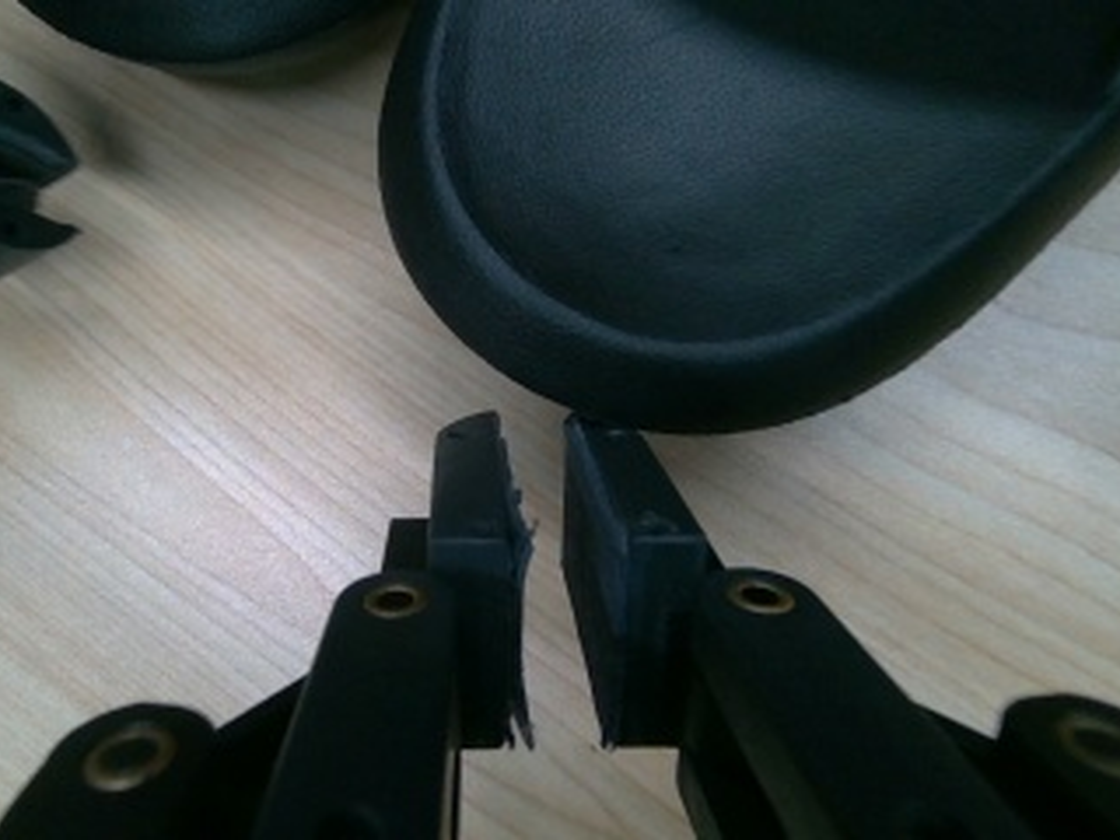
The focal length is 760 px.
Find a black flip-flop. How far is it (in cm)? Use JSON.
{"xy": [722, 190], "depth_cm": 8.3}
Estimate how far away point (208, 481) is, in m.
0.135
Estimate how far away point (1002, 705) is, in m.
0.119
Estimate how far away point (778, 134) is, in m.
0.083
